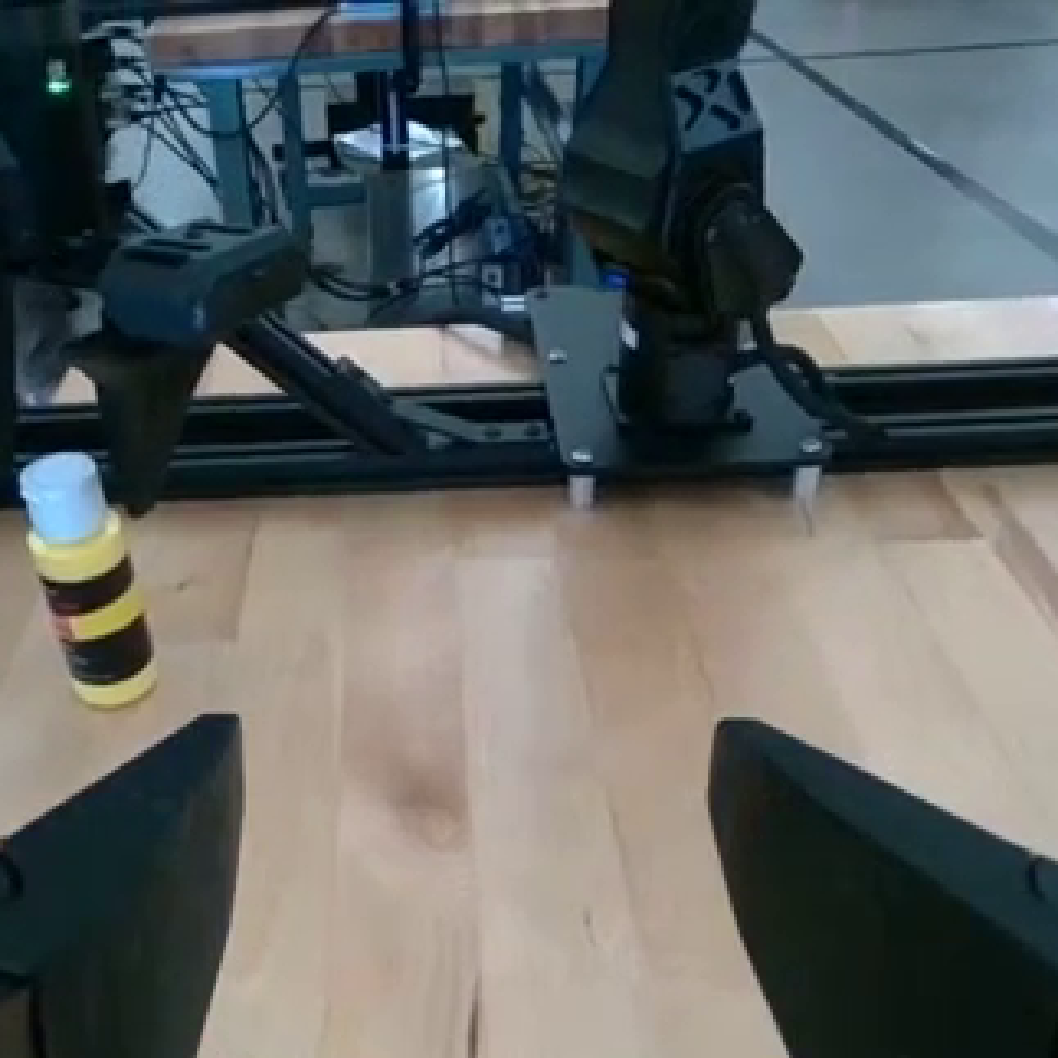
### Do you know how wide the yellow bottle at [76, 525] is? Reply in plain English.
About 1.2in, judging by the image.

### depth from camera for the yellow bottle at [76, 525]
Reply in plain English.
Maybe 14.7in.

